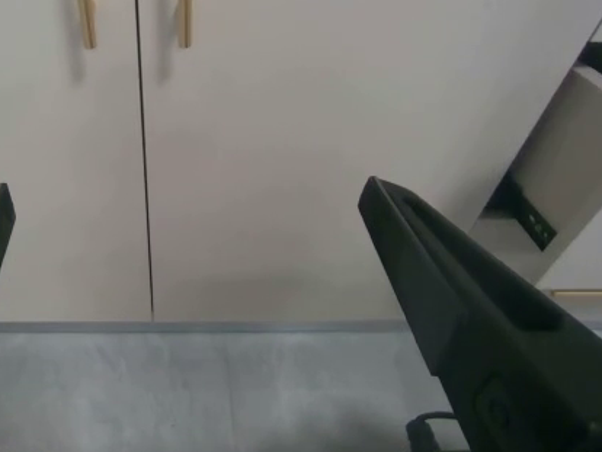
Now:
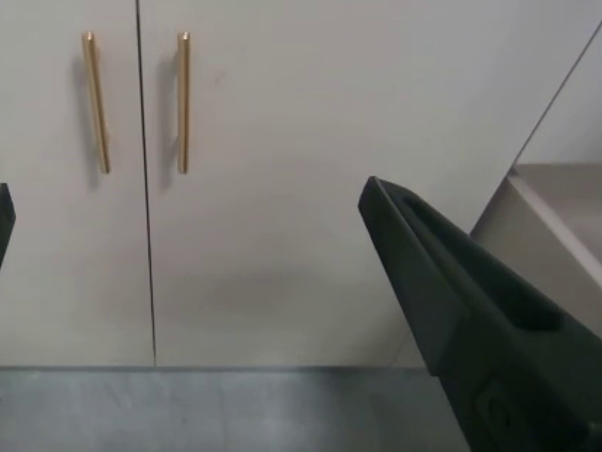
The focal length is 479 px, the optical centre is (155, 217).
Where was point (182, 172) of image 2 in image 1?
[184, 48]
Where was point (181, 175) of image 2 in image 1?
[182, 53]
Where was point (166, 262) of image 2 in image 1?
[164, 183]
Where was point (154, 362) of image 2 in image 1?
[152, 318]
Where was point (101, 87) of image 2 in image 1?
out of view
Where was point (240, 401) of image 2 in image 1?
[248, 364]
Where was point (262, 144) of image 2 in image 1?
[279, 13]
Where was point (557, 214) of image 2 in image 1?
out of view
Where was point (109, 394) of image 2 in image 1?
[102, 358]
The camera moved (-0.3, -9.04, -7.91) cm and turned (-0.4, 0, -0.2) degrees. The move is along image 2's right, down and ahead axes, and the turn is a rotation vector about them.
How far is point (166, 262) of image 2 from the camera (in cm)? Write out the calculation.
In image 1: (164, 183)
Lens distortion: small
With the camera's turn undone = (164, 183) rotated by (0.4, 0, 0.2) degrees = (164, 180)
Disparity in y = 180 - 262 = -82 px
Pixels from centre = 180 - 217 = -37 px
Depth = (focal length * move down - pixels from centre * move ahead) / disparity = (479 * (-9.04) - (-37) * (-7.91)) / (-82) = (-4330.16 - 292.67) / (-82) = -4622.83 / (-82) = 56.4 cm
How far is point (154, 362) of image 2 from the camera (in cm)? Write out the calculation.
In image 1: (152, 318)
Lens distortion: small
With the camera's turn undone = (152, 318) rotated by (0.4, 0, 0.2) degrees = (152, 315)
Disparity in y = 315 - 362 = -47 px
Pixels from centre = 315 - 217 = 98 px
Depth = (focal length * move down - pixels from centre * move ahead) / disparity = (479 * (-9.04) - 98 * (-7.91)) / (-47) = (-4330.16 - (-775.18)) / (-47) = -3554.98 / (-47) = 75.6 cm
